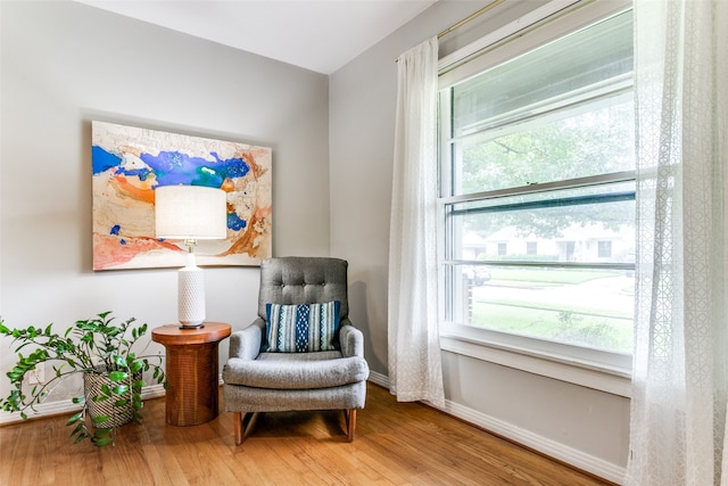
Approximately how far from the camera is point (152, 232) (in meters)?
2.84

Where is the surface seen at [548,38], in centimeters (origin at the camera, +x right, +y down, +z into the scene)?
(93, -103, 204)

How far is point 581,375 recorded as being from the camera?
1864 millimetres

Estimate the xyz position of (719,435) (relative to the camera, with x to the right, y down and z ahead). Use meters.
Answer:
(1.21, 0.66, 1.38)

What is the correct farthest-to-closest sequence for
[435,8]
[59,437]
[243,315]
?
[243,315] > [435,8] > [59,437]

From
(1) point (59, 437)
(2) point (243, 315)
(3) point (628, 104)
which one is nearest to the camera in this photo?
(3) point (628, 104)

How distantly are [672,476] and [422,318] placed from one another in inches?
54.2

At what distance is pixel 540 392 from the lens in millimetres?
2049

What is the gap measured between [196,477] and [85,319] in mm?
1455

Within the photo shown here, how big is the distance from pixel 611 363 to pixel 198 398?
2203 millimetres

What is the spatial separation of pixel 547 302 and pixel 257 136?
8.26 ft

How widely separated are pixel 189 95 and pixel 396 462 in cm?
283

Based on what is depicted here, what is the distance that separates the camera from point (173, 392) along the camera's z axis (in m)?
2.37

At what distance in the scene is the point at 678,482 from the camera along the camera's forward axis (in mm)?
1428

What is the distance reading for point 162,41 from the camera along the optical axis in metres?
2.91

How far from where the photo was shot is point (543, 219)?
2133mm

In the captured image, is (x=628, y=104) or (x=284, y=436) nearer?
(x=628, y=104)

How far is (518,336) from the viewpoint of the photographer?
2.21 m

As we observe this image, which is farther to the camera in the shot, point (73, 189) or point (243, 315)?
point (243, 315)

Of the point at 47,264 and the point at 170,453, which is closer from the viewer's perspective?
the point at 170,453

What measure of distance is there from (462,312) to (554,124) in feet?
3.97

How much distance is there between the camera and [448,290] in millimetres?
2611

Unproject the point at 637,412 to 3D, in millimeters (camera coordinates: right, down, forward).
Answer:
(1058, 655, 1558)
